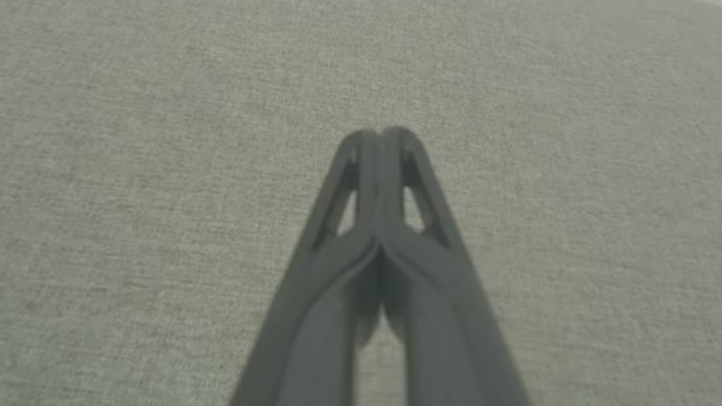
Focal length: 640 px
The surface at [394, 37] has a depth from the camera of 33.3 centimetres.
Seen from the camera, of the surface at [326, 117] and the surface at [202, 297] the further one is the surface at [326, 117].
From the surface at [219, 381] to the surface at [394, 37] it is 20.2 centimetres.
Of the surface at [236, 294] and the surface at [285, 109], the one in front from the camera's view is the surface at [236, 294].
